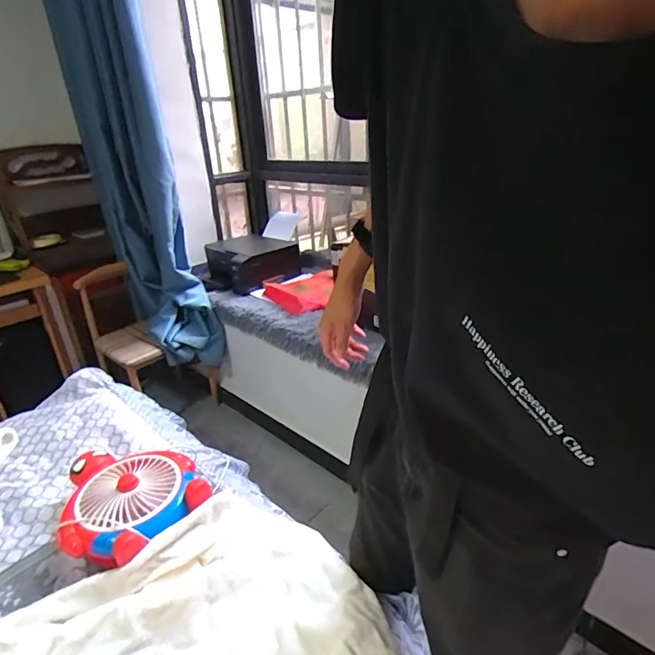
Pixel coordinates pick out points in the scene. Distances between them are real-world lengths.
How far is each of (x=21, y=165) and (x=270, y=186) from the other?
110.2 centimetres

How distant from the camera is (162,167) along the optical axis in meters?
1.646

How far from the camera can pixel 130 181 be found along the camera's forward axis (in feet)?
5.649

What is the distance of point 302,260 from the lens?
6.905 ft

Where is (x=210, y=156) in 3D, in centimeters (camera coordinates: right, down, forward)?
(-54.8, -80.2, 209.4)

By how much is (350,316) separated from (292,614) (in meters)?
0.484

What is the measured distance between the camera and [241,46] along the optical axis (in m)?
1.967

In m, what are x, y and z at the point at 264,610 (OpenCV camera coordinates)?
(-0.103, 0.464, 0.731)

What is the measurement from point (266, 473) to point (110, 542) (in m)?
1.071

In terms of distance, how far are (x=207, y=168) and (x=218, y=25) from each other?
2.135 ft

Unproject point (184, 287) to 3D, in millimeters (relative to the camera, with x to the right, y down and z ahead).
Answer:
(-629, -176, 1970)

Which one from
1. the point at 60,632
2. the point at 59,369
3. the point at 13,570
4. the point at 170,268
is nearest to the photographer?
the point at 60,632

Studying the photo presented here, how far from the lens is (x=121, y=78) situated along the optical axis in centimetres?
151.7

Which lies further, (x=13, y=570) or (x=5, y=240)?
(x=5, y=240)

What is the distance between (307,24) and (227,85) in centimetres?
48.3

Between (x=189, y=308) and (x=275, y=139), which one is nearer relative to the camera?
(x=189, y=308)

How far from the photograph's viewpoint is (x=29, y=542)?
867 millimetres

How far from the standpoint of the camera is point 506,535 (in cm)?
42.7

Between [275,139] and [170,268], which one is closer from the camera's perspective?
[170,268]

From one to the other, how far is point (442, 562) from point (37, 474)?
0.971m

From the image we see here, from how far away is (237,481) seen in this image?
1.050 meters

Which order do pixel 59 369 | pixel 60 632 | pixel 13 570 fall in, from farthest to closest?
pixel 59 369 → pixel 13 570 → pixel 60 632

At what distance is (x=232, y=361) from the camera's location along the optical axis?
201.5 centimetres
